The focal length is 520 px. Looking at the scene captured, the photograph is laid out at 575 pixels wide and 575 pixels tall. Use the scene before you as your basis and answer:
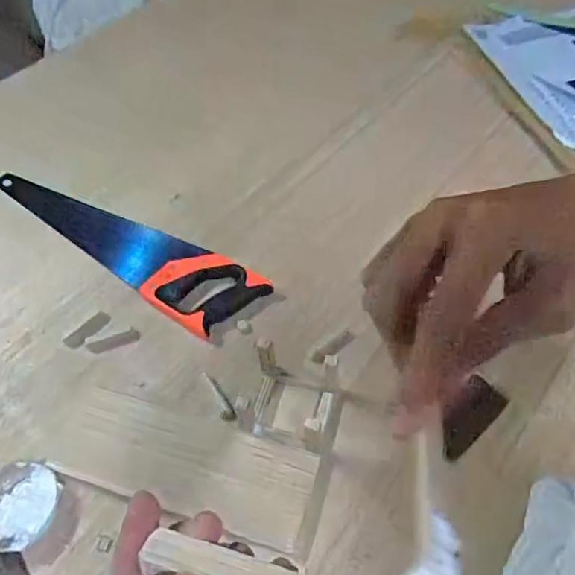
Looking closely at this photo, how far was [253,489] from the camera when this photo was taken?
555mm

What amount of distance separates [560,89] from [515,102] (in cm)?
9.1

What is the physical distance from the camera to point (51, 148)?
34.30 inches

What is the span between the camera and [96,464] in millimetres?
583

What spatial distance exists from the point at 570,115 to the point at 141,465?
33.93 inches

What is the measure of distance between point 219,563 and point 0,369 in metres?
0.594

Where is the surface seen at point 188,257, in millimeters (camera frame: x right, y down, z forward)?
(-139, -42, 731)

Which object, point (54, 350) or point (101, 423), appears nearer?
point (101, 423)

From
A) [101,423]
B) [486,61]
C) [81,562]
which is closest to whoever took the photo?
[81,562]

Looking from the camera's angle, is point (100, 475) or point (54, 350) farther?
point (54, 350)

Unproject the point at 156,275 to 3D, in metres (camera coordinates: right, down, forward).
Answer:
(-0.175, -0.016, 0.701)

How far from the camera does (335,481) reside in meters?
0.564

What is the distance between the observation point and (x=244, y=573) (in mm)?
181

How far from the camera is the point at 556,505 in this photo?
435 mm

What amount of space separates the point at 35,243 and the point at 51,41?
1503 millimetres

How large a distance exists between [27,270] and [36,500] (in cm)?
34.4

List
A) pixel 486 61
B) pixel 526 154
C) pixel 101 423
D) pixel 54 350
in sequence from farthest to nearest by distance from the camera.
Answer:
pixel 486 61
pixel 526 154
pixel 54 350
pixel 101 423

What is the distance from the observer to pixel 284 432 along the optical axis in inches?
23.30

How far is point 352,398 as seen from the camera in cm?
61.3

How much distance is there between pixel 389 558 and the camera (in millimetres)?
523

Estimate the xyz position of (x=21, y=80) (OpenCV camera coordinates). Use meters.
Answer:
(-0.450, -0.349, 0.878)

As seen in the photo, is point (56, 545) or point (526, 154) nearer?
point (56, 545)

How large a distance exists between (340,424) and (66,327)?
381mm
